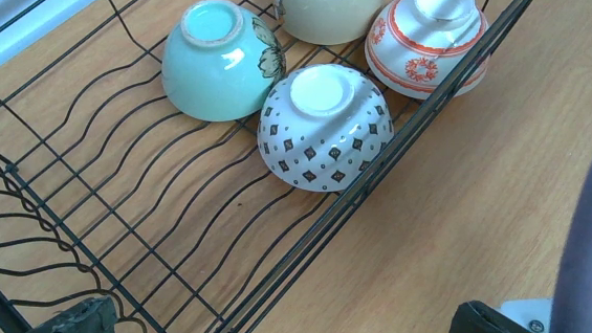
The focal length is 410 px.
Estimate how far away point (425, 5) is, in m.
0.337
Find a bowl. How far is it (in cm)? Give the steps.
Position in the image: (326, 124)
Edge pixels: (275, 175), (366, 77)
Size in pixels = sqrt((366 - 275)^2 + (175 - 77)^2) = 134 px
Real size ≈ 10.6 cm
Depth = focal length * real size / size in pixels = 410 * 10.6 / 134 = 32.4 cm
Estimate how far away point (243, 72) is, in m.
0.351
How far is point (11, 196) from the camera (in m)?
0.378
